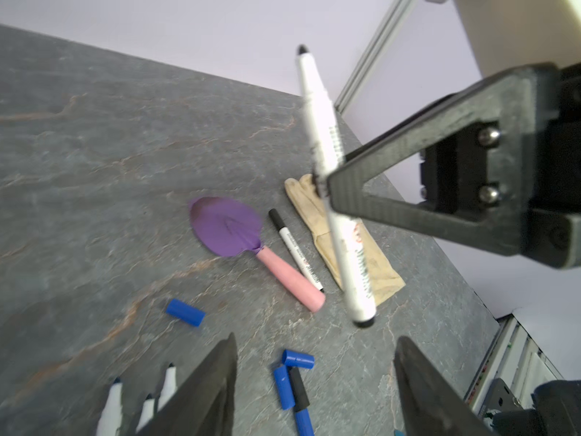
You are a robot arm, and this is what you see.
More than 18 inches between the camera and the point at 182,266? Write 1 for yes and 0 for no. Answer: 0
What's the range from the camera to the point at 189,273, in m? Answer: 0.28 meters
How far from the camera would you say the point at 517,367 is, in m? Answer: 0.43 meters
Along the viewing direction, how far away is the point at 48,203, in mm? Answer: 265 millimeters
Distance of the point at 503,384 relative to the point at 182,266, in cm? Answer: 53 centimeters
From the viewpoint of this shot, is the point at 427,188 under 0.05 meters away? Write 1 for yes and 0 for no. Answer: 0
